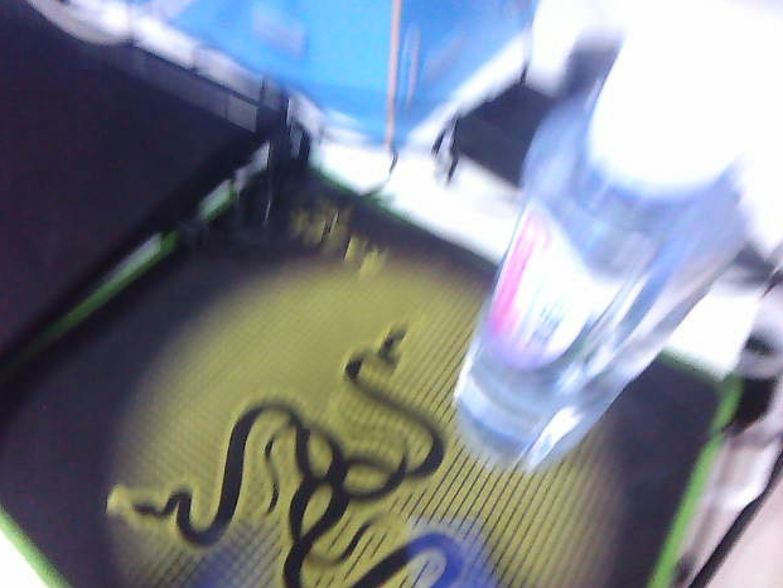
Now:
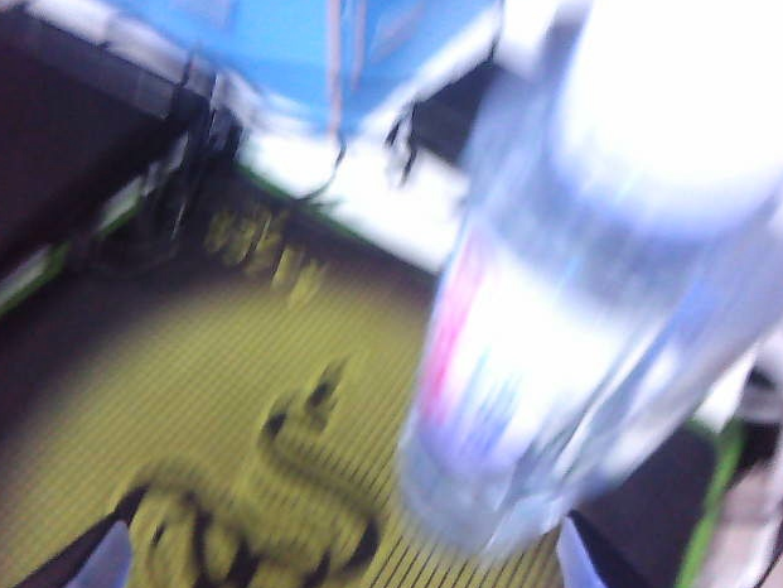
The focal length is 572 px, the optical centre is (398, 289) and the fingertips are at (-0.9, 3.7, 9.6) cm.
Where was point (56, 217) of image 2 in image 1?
[170, 209]
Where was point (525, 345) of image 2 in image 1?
[567, 280]
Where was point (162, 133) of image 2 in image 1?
[249, 143]
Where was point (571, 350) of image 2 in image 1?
[597, 283]
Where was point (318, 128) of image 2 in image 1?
[374, 139]
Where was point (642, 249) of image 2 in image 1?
[640, 215]
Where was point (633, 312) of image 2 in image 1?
[633, 257]
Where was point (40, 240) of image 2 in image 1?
[154, 228]
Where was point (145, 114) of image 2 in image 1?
[236, 127]
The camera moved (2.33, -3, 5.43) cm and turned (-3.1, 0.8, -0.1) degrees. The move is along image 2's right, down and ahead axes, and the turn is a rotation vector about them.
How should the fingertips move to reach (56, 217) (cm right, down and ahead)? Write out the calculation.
In image 1: (170, 209)
Lens distortion: small
Corrected for the turn = (170, 209) rotated by (3.1, -0.8, 0.1) degrees = (159, 176)
Parallax in x = 159 − 56 = 103 px
Pixels from centre = 159 − 398 = -239 px
Depth = (focal length × move right − pixels from centre × move ahead) ÷ parallax = (572 × 2.33 − (-239) × 5.43) ÷ 103 = (1332.76 − (-1297.77)) ÷ 103 = 2630.53 ÷ 103 = 25.5 cm
Right of the camera = (x − centre x) × depth ÷ focal length = (56 − 398) × 25.5 ÷ 572 = -15.2 cm
Down from the camera = (y − centre y) × depth ÷ focal length = (217 − 289) × 25.5 ÷ 572 = -3.2 cm
From the fingertips = (right, down, depth) − fingertips = (-15.2, -3.2, 25.5) − (-0.9, 3.7, 9.6) = (-14.3, -6.9, 15.9) cm
Would the fingertips close on that exact spot? no
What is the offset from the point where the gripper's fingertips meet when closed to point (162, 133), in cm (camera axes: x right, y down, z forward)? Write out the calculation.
In image 1: (249, 143)
Lens distortion: small
Corrected for the turn = (249, 143) rotated by (3.1, -0.8, 0.1) degrees = (238, 109)
Parallax in x = 238 − 162 = 76 px
Pixels from centre = 238 − 398 = -160 px
Depth = (focal length × move right − pixels from centre × move ahead) ÷ parallax = (572 × 2.33 − (-160) × 5.43) ÷ 76 = (1332.76 − (-868.8)) ÷ 76 = 2201.56 ÷ 76 = 29.0 cm
Right of the camera = (x − centre x) × depth ÷ focal length = (162 − 398) × 29.0 ÷ 572 = -12.0 cm
Down from the camera = (y − centre y) × depth ÷ focal length = (133 − 289) × 29.0 ÷ 572 = -7.9 cm
From the fingertips = (right, down, depth) − fingertips = (-12.0, -7.9, 29.0) − (-0.9, 3.7, 9.6) = (-11.1, -11.6, 19.4) cm
Would the fingertips close on that exact spot? no
